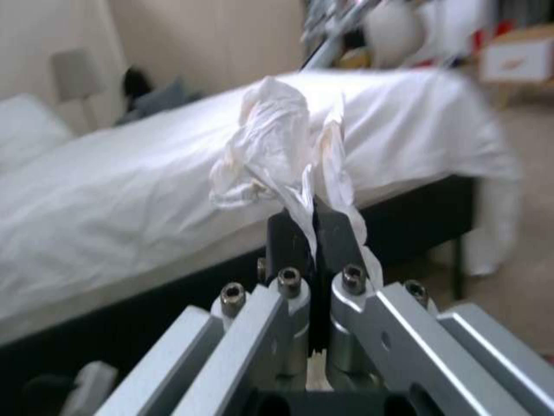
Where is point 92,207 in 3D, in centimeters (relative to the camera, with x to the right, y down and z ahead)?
(-40.9, 0.2, 61.0)

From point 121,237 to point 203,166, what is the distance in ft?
0.738

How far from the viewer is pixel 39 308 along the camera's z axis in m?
0.591

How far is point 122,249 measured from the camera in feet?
2.088

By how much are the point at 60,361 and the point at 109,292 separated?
0.167 meters

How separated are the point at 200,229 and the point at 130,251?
0.164 meters

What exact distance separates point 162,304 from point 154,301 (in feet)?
0.070

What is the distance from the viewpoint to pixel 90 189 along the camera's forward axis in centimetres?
61.4

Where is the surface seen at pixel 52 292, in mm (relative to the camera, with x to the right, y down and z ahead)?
(-483, 138, 591)

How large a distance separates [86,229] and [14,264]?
13.6cm

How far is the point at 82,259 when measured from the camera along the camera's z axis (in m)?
0.603

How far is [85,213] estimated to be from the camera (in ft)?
1.988

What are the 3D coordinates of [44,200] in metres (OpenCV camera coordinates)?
(-0.500, -0.009, 0.592)

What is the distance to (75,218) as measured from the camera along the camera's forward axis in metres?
0.599

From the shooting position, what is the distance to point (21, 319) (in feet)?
1.911

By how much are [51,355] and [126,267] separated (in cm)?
22.7

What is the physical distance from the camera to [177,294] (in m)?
0.729

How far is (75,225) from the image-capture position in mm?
598
